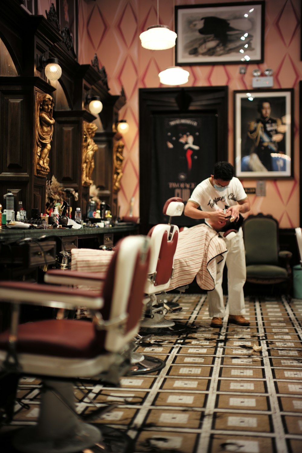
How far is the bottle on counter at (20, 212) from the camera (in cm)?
390.8
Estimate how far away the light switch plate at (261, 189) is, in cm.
657.0
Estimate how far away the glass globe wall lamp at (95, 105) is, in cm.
545.3
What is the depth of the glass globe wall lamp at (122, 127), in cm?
663.7
